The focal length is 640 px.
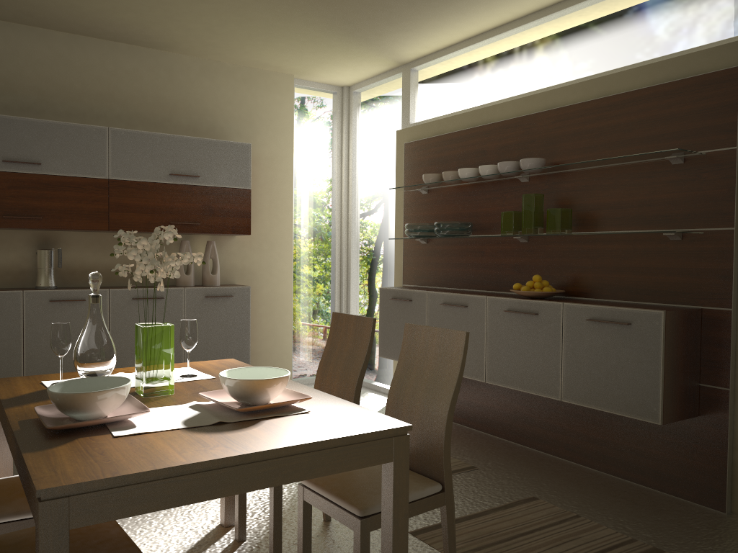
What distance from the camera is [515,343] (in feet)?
13.0

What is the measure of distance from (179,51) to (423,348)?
4.03 metres

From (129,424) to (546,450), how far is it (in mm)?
3083

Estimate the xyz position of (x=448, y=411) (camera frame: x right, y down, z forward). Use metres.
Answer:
(0.29, 0.49, 2.31)

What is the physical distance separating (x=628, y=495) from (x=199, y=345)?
3393 mm

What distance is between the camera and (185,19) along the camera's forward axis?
4639mm

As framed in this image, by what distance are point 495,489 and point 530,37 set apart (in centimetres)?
305

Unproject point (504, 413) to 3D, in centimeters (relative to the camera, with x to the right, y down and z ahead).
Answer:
(96, 97, 452)

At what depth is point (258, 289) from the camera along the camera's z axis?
592 cm

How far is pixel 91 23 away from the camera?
475 cm

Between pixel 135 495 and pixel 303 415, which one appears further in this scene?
pixel 303 415

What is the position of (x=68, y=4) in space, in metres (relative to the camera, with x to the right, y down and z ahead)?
(-2.06, -1.87, 4.39)

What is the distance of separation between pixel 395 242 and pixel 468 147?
3.93 feet

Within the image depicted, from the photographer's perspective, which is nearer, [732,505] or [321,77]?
[732,505]

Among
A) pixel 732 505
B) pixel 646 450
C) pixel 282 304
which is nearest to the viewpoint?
pixel 732 505

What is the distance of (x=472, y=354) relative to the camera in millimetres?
4288

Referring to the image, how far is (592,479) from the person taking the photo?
3725 mm

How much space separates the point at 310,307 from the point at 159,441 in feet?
15.3

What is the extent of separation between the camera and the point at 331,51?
17.5ft

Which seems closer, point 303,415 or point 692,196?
point 303,415

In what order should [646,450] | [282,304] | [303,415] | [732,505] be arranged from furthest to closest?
1. [282,304]
2. [646,450]
3. [732,505]
4. [303,415]

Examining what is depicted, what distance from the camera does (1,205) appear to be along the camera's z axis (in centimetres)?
445

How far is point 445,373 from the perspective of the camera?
94.1 inches
